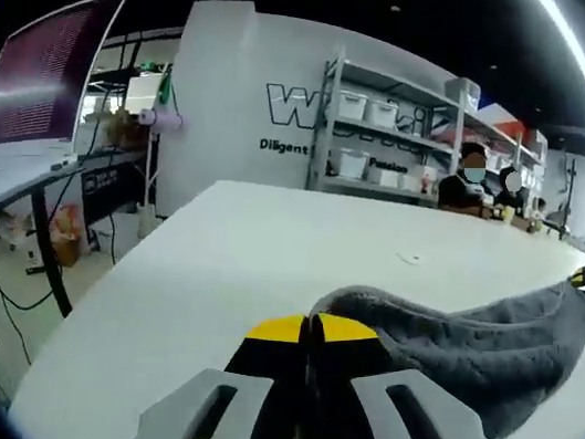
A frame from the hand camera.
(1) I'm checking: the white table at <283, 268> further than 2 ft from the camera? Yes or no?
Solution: No
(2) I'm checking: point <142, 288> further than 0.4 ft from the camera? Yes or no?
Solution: Yes
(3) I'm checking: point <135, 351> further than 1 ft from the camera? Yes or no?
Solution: No
